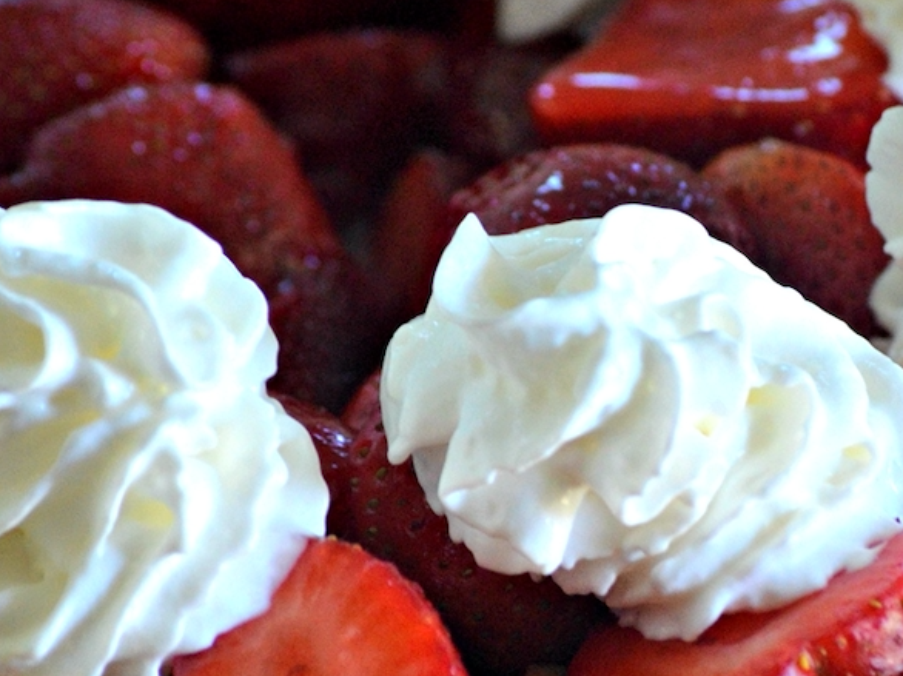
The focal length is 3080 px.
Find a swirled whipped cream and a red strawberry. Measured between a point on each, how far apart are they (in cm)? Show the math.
Swirled whipped cream: at (651, 418), depth ≈ 26.0 cm
Red strawberry: at (228, 207), depth ≈ 32.1 cm
Difference in the image plane ≈ 5.0 cm
Depth difference = 32.1 - 26.0 = 6.1 cm
Straight-line distance = sqrt(difference in the image plane^2 + depth difference^2) = sqrt(5.0^2 + 6.1^2) = 7.9 cm
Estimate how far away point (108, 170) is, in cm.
32.0
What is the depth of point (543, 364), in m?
0.262
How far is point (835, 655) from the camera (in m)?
0.258
